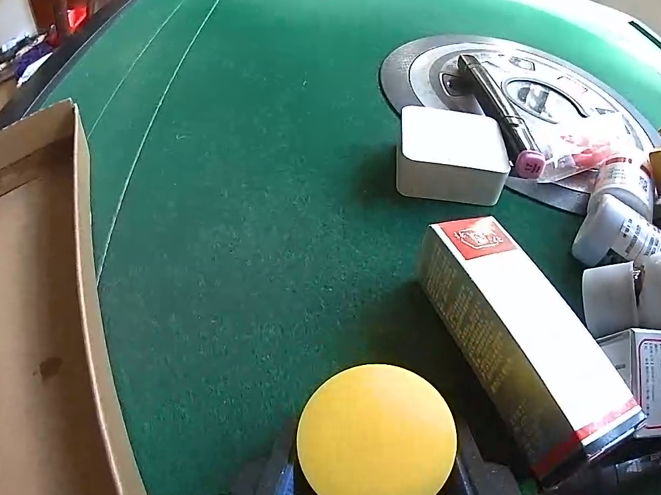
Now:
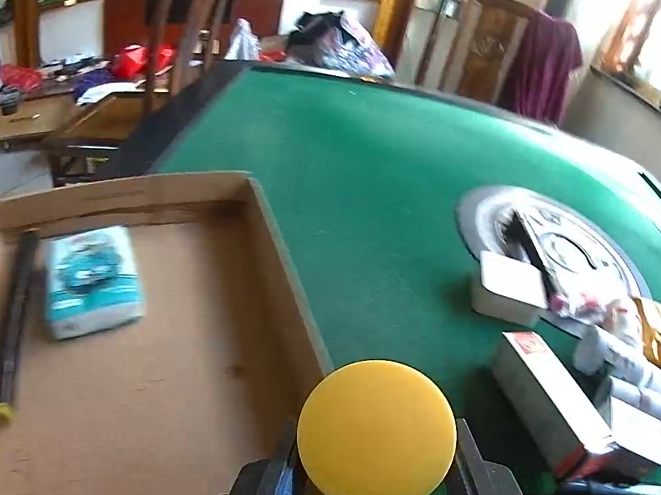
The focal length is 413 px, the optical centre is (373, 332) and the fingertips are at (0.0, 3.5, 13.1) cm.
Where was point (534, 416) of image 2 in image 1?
[489, 361]
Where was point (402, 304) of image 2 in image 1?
[300, 210]
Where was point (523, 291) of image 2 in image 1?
[470, 152]
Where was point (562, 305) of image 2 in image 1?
[536, 166]
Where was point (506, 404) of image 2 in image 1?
[445, 337]
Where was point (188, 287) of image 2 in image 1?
[11, 270]
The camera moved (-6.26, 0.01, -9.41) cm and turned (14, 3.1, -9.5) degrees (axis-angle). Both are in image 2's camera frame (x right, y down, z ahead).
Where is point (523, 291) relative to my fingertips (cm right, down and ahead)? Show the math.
In image 1: (470, 152)
Lens distortion: large, but it has little effect on this depth
Without the rotation = (470, 152) rotated by (-14, -3.1, 9.5) degrees = (459, 278)
Parallax in x = 459 − 523 = -64 px
Pixels from centre = 459 − 373 = 86 px
Depth = (focal length × move right − pixels from centre × move ahead) / parallax = (413 × (-6.26) − 86 × (-9.41)) / (-64) = (-2585.38 − (-809.26)) / (-64) = -1776.12 / (-64) = 27.8 cm
Right of the camera ≈ 10.6 cm
Down from the camera ≈ -2.9 cm
From the fingertips = (right, down, depth) − fingertips = (10.6, -2.9, 27.8) − (0.0, 3.5, 13.1) = (10.6, -6.4, 14.7) cm
Between the fingers? no
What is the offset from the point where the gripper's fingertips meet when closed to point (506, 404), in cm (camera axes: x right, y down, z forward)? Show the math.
In image 1: (445, 337)
Lens distortion: small
Without the rotation = (445, 337) rotated by (-14, -3.1, 9.5) degrees = (414, 450)
Parallax in x = 414 − 506 = -92 px
Pixels from centre = 414 − 373 = 41 px
Depth = (focal length × move right − pixels from centre × move ahead) / parallax = (413 × (-6.26) − 41 × (-9.41)) / (-92) = (-2585.38 − (-385.81)) / (-92) = -2199.57 / (-92) = 23.9 cm
Right of the camera ≈ 8.1 cm
Down from the camera ≈ 4.4 cm
From the fingertips = (right, down, depth) − fingertips = (8.1, 4.4, 23.9) − (0.0, 3.5, 13.1) = (8.1, 0.9, 10.8) cm
Between the fingers? no
